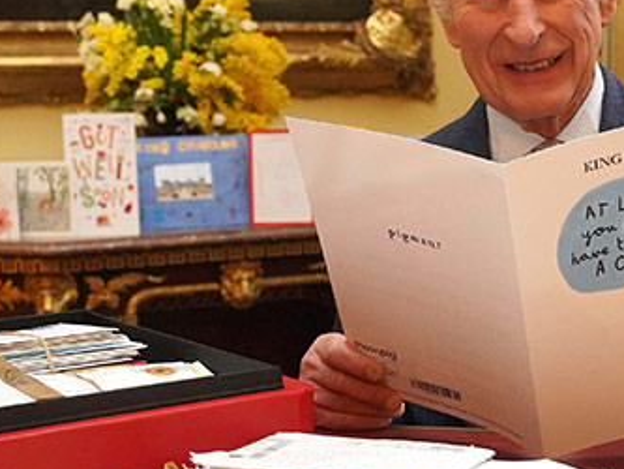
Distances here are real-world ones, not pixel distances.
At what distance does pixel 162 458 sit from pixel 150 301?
2018 millimetres

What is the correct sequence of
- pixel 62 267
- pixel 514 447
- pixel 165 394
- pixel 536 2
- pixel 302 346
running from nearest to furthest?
pixel 165 394
pixel 514 447
pixel 536 2
pixel 62 267
pixel 302 346

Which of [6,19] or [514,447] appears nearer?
[514,447]

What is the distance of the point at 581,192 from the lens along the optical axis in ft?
3.49

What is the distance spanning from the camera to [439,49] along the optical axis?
4.18 m

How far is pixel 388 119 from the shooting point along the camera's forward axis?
13.6ft

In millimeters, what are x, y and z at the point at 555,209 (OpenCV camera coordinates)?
(225, -23, 1064)

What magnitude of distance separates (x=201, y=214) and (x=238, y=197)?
0.11 metres

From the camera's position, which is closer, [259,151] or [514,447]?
[514,447]

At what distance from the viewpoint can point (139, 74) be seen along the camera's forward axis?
10.1ft

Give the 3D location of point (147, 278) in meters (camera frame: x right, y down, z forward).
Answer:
(-0.42, 0.11, 3.01)

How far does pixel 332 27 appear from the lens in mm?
3975

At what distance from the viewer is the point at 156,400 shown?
1082 mm

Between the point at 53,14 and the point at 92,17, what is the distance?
0.88ft

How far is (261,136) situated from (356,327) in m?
1.77

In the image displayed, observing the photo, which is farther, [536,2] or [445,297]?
[536,2]

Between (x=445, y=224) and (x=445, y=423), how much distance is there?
2.06 ft

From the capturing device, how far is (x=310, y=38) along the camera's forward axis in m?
3.96

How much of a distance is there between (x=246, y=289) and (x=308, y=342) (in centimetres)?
54

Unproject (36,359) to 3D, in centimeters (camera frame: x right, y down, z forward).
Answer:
(-29, 13, 125)

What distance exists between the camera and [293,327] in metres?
3.57

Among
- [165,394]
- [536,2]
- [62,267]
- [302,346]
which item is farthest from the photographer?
[302,346]

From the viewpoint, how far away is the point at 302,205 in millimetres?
3186
